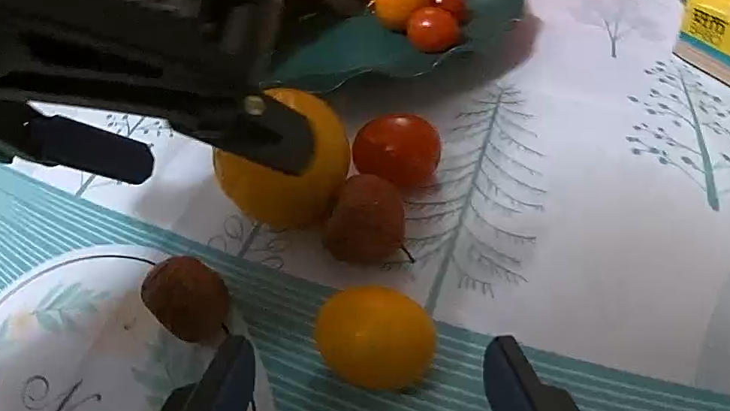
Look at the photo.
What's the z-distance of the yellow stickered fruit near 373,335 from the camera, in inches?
Seen from the camera, the yellow stickered fruit near 373,335 lies at a depth of 5.0 inches.
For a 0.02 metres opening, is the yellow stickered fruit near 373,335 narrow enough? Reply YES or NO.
NO
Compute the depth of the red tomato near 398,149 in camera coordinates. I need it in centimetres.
The range from the camera to the red tomato near 398,149 is 17.9 centimetres.
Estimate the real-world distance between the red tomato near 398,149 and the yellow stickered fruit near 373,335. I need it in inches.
Taking depth into account, the red tomato near 398,149 and the yellow stickered fruit near 373,335 are 3.2 inches apart.
